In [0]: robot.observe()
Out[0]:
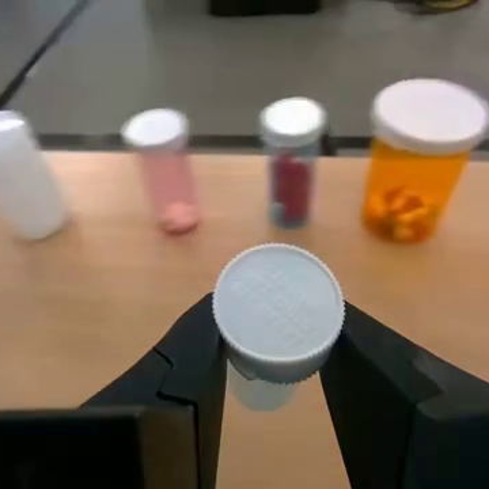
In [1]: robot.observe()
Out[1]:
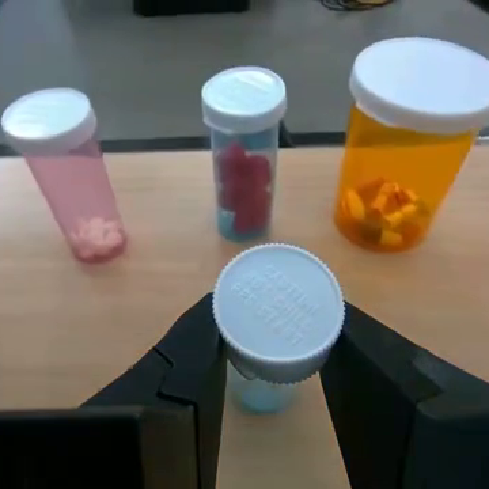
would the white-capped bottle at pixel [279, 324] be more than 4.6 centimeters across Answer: No
